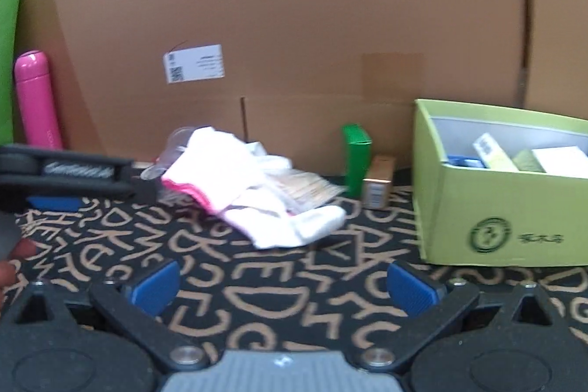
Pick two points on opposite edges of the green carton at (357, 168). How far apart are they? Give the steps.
Actual span: about 8.7 cm
Opposite edges: (356, 123), (358, 199)
Span in pixels = sqrt((358 - 356)^2 + (199 - 123)^2) = 76 px
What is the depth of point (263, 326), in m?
0.21
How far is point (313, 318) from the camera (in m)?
0.21
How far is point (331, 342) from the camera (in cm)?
19.2
